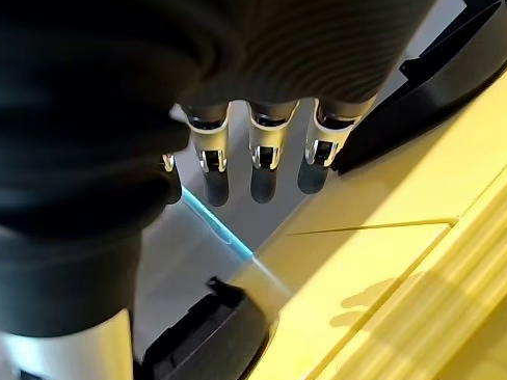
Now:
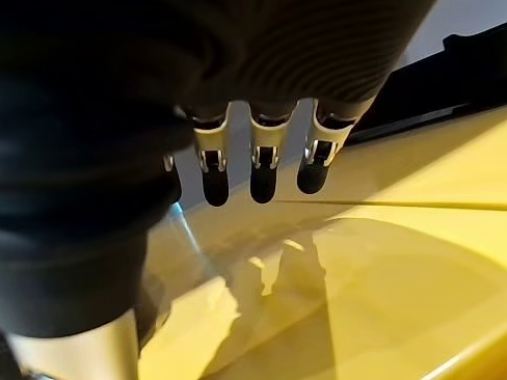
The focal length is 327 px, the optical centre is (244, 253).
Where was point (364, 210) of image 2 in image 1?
[359, 236]
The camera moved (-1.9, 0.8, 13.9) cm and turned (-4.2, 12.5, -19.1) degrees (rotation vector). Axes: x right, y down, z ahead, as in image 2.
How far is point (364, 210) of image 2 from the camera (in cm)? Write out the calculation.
Match in image 1: (359, 236)
Lens distortion: small
With the camera's turn undone = (359, 236) rotated by (4.2, -12.5, 19.1) degrees = (288, 239)
Parallax in x = 288 − 364 = -76 px
Pixels from centre = 288 − 244 = 44 px
Depth = (focal length × move right − pixels from centre × move ahead) ÷ parallax = (327 × (-1.9) − 44 × 13.9) ÷ (-76) = (-621.3 − 611.6) ÷ (-76) = -1232.9 ÷ (-76) = 16.2 cm
